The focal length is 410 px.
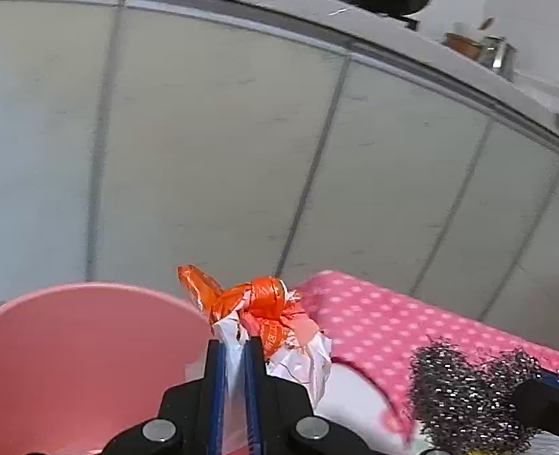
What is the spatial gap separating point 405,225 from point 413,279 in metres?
0.18

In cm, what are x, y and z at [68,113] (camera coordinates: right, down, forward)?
(-34.8, -19.6, 59.8)

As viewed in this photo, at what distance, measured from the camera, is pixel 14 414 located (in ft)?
0.82

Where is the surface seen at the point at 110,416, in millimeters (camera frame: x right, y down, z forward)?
(-161, 184, 341)

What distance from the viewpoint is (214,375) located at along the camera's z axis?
0.333 ft

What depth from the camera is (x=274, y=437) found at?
0.08m

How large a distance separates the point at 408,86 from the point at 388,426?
652mm

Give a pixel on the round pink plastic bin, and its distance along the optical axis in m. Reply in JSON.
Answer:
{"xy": [28, 376], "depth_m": 0.265}

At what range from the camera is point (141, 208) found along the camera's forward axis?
726 mm

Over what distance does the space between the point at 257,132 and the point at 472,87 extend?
478mm

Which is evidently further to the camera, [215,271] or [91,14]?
[215,271]

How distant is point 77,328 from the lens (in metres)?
0.30

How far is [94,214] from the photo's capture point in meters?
0.70

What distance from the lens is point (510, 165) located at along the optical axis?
913 mm

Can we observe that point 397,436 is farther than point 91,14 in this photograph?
No

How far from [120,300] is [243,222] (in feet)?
1.64

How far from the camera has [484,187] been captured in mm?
923

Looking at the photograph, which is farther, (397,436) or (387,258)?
(387,258)
